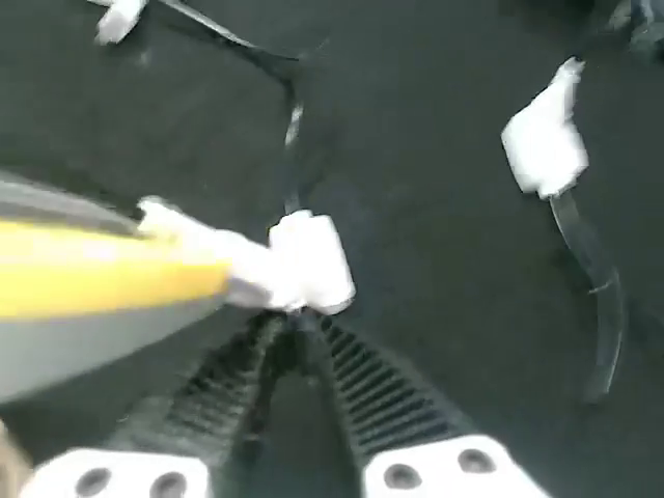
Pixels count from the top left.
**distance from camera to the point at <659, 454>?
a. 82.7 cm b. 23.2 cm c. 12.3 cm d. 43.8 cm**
b.

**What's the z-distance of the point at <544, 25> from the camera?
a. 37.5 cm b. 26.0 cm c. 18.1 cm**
a.

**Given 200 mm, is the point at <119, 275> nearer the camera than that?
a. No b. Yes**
b.

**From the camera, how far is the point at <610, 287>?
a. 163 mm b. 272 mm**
b.

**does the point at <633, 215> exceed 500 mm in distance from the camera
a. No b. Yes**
a.

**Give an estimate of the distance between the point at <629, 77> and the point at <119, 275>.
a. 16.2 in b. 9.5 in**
a.

